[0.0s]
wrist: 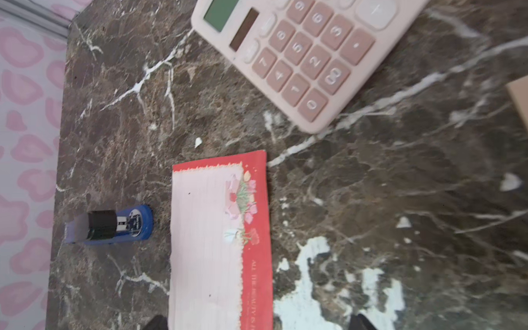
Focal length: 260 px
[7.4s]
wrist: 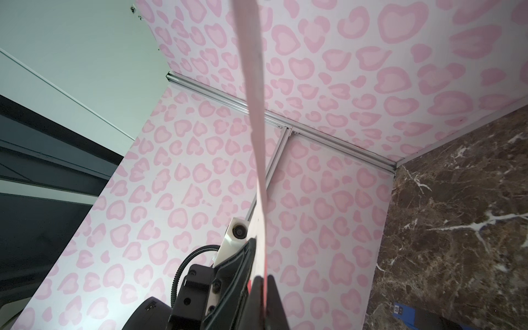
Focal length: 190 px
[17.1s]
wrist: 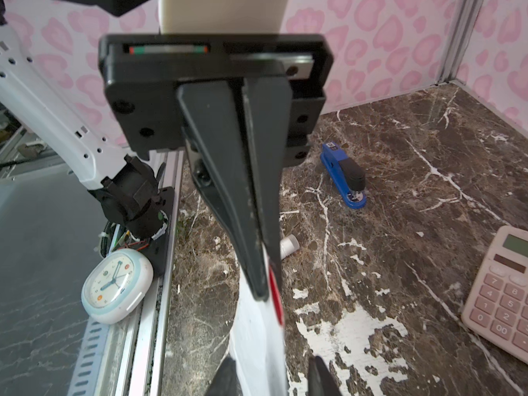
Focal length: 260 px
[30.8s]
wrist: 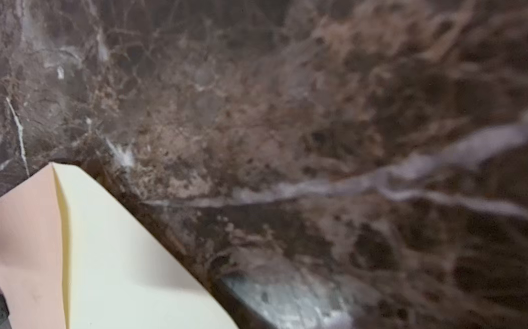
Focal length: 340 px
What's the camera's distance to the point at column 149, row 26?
8.9cm or so.
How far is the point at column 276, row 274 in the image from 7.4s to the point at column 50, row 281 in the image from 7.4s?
About 75.1cm, straight-line.
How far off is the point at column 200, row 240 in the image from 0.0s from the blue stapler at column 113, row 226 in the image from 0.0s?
I get 9.4cm.
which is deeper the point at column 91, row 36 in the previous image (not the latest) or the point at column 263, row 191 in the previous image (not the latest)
I'd go with the point at column 91, row 36 in the previous image (not the latest).
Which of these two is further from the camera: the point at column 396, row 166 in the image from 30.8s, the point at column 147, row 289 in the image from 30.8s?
The point at column 147, row 289 in the image from 30.8s is more distant.
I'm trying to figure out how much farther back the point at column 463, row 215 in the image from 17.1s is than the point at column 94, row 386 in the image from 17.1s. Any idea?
6.4cm farther.
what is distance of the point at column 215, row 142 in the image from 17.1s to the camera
Estimated at 9.8cm.
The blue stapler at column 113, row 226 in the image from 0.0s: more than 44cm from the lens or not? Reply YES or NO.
NO
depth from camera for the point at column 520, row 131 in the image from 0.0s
Looks like 13.3cm.
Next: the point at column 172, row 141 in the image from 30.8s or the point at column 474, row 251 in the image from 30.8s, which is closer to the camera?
That would be the point at column 474, row 251 in the image from 30.8s.
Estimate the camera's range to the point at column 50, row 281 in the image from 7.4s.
Close to 61.2cm.
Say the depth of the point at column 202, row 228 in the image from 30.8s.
I'd estimate 9.8cm.
